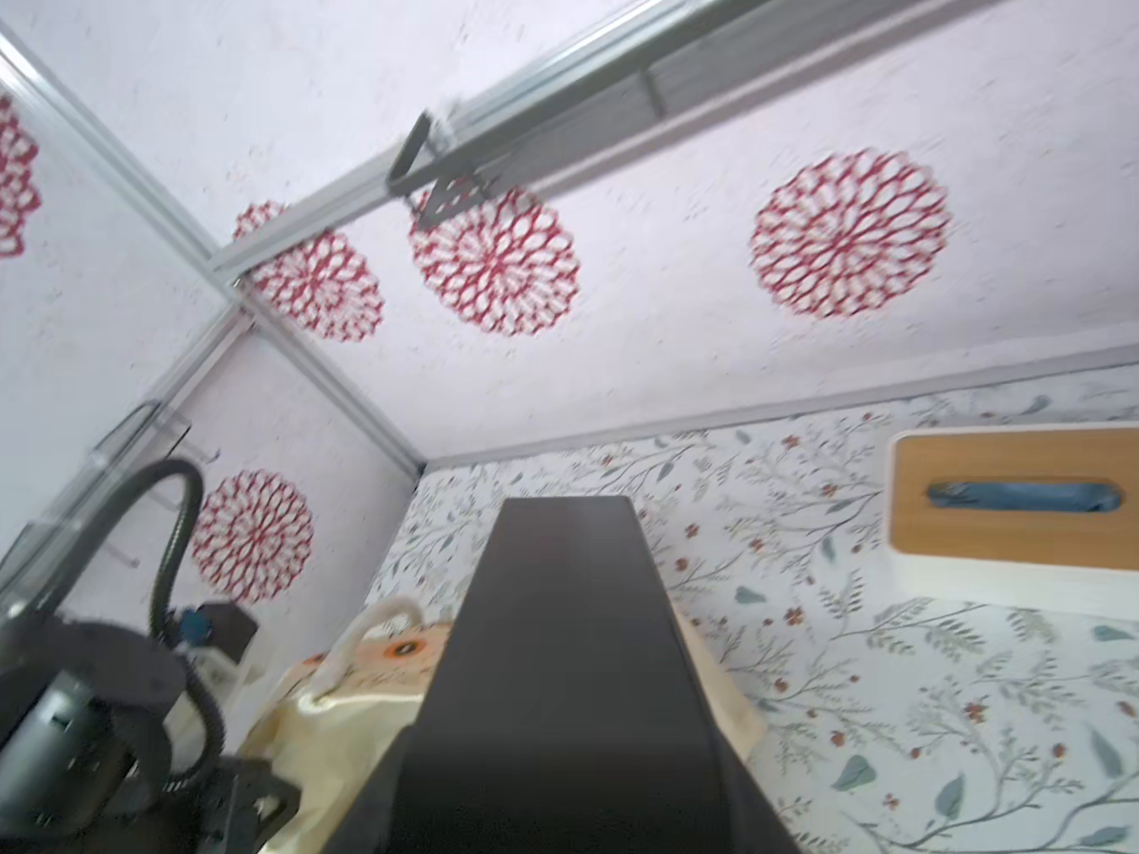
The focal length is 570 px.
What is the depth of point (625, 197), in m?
0.574
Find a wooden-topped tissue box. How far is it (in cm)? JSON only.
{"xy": [1036, 522], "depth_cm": 41.7}
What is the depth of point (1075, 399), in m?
0.517
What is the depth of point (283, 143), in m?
0.624
